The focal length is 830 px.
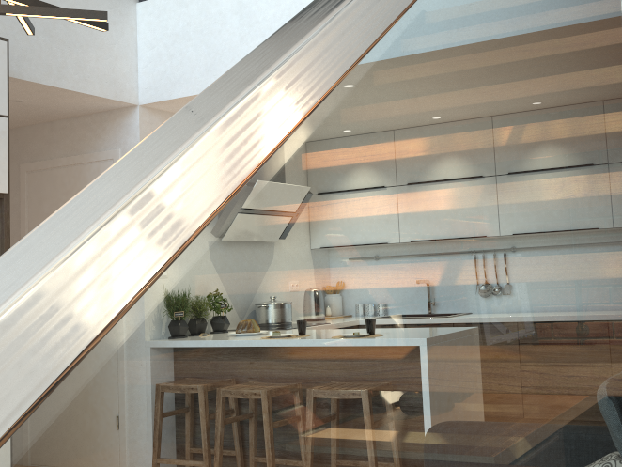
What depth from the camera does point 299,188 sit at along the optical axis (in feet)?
1.02

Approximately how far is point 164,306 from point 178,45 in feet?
17.7

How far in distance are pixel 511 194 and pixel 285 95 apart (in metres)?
0.27

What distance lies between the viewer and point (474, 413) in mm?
445

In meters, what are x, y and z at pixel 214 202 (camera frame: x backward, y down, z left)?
(-0.26, -0.01, 0.03)

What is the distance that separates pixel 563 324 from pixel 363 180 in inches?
12.4

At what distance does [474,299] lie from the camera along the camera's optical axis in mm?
458

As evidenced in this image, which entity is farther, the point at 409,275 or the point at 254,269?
the point at 409,275

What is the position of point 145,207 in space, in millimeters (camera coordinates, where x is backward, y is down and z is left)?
(-230, -7, 45)

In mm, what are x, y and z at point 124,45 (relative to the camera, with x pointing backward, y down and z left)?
(-5497, -1236, 1224)

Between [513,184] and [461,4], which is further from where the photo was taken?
[513,184]

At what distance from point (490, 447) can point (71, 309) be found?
32 cm

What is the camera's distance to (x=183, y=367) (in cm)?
25

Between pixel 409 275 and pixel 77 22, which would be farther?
pixel 77 22

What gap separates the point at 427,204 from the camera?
41 centimetres

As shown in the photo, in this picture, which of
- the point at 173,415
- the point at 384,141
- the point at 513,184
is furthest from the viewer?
the point at 513,184

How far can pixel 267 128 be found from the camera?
283 millimetres

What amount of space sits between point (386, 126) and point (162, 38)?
5356mm

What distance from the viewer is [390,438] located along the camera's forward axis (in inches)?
14.2

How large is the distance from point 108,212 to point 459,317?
258 mm

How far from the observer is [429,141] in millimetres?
420

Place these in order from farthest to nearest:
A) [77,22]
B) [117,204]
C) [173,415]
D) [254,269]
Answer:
[77,22], [254,269], [173,415], [117,204]

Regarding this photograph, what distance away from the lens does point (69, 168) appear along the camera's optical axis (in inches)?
232
